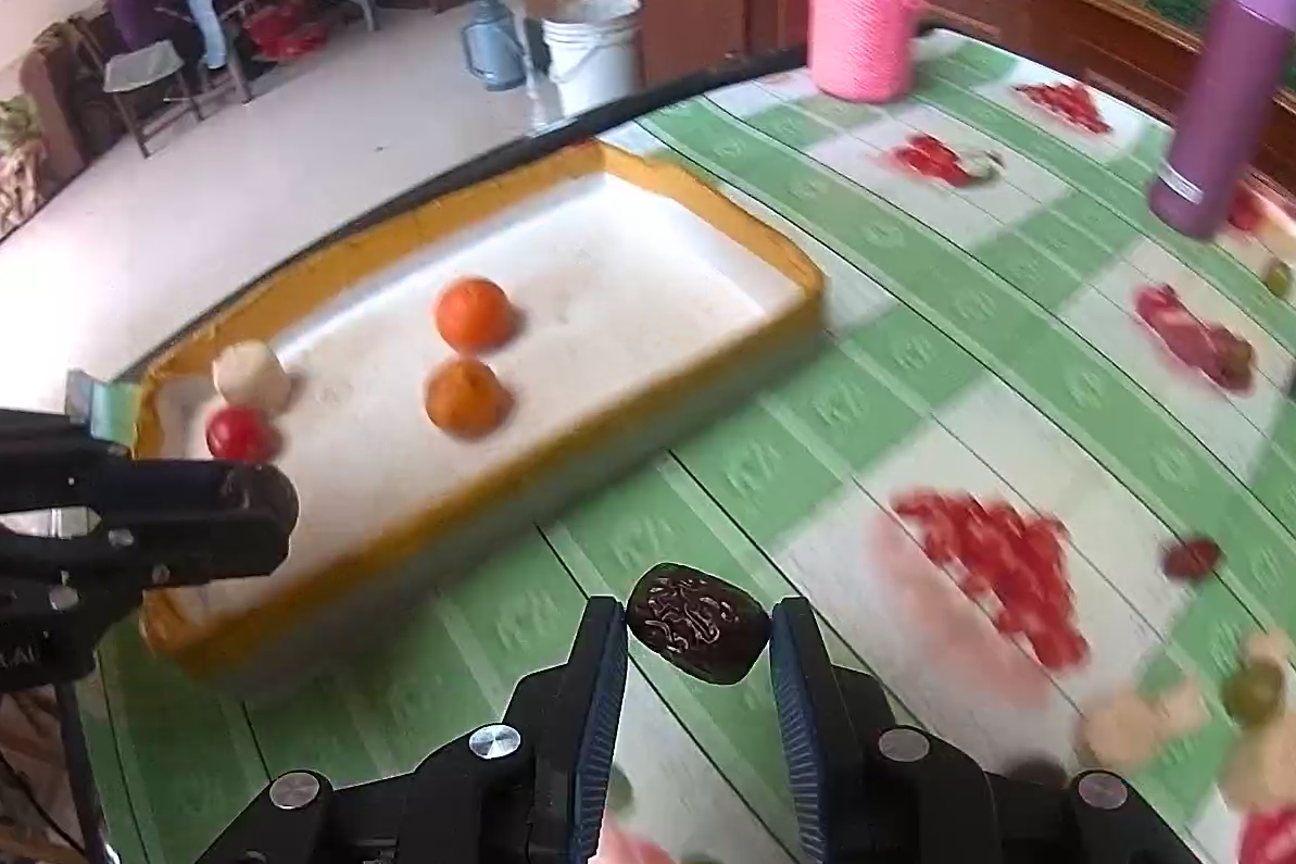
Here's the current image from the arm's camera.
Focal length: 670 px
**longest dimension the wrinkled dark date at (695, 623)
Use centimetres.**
About 2.6 cm.

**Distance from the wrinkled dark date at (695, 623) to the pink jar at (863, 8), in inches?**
About 16.9 in.

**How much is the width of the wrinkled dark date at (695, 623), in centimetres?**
About 1.8 cm.

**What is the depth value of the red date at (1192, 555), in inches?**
About 8.1 in.

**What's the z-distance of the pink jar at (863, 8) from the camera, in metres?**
About 0.370 m.

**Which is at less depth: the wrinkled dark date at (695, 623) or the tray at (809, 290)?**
The wrinkled dark date.

